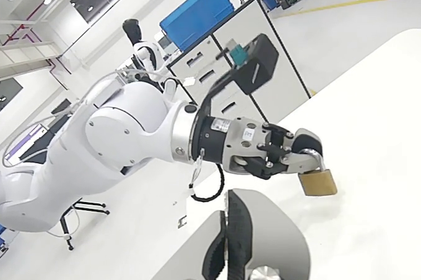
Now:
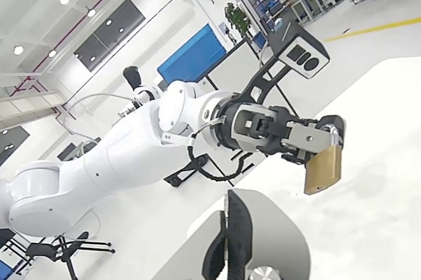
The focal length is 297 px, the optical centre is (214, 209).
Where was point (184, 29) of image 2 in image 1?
out of view
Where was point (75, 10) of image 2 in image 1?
out of view
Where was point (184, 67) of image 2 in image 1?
[188, 23]
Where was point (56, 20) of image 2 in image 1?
out of view
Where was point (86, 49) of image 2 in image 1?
out of view
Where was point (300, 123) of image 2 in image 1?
moved
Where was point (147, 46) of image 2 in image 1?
out of view
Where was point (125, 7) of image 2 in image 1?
out of view
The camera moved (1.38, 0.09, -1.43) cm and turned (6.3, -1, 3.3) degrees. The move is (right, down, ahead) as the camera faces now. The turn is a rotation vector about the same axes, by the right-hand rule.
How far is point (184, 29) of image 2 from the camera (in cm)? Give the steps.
Match in image 1: out of view, so can't triangulate
Estimated depth ≈ 596.2 cm
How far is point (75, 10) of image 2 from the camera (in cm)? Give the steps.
Match in image 1: out of view, so can't triangulate
Estimated depth ≈ 548.6 cm
